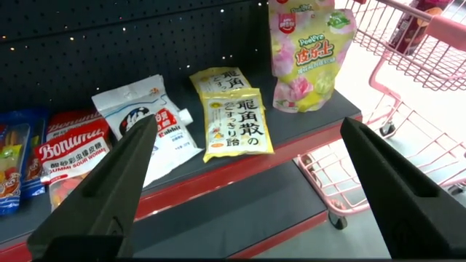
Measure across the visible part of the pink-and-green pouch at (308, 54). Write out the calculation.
True span ≈ 15.7 cm
Edges: (271, 56), (346, 53)
Apparent span = sqrt((346 - 271)^2 + (56 - 53)^2) = 75 px
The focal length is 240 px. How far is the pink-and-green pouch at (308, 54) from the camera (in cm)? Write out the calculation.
Depth = focal length * true span / apparent span = 240 * 15.7 / 75 = 50.2 cm
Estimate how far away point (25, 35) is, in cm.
42.6
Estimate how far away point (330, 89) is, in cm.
53.3
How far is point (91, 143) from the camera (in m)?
0.415
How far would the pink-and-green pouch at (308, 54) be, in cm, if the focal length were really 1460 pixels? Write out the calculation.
Depth = focal length * true span / apparent span = 1460 * 15.7 / 75 = 305.6 cm
